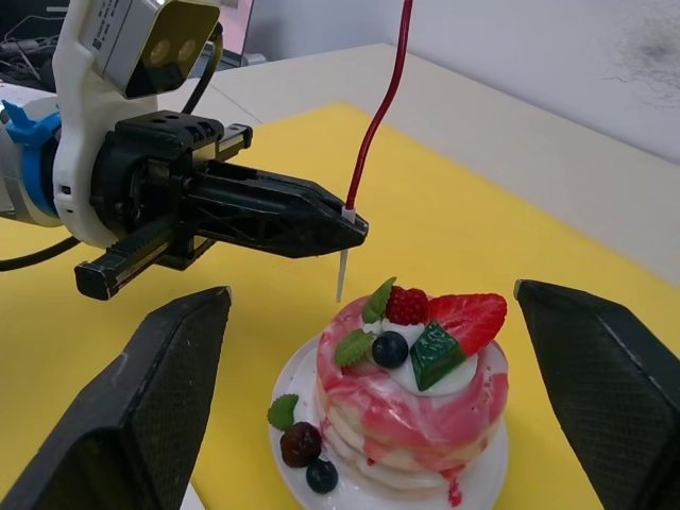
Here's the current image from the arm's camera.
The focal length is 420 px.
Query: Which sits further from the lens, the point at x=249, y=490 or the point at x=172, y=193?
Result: the point at x=249, y=490
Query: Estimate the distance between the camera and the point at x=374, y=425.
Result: 15.4 centimeters
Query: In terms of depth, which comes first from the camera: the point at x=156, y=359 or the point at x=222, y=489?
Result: the point at x=156, y=359
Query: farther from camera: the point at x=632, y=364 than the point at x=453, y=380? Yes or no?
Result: no
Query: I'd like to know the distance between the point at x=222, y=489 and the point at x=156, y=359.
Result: 15.9 centimeters
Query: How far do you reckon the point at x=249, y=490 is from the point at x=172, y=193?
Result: 13.8 centimeters
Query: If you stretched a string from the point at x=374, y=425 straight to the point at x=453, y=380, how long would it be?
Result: 3.3 centimeters
